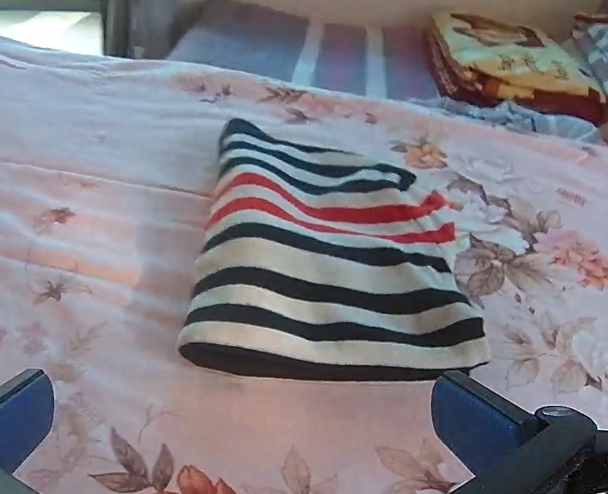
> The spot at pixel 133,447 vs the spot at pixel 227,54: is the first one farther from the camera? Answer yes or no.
No
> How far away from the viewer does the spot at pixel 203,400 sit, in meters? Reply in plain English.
Somewhere near 0.4 meters.
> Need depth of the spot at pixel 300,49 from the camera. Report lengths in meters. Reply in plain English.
Approximately 1.7 meters.
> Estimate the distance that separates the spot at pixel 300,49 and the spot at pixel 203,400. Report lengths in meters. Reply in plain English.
1.5 meters
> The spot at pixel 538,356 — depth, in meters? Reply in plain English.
That's 0.5 meters.
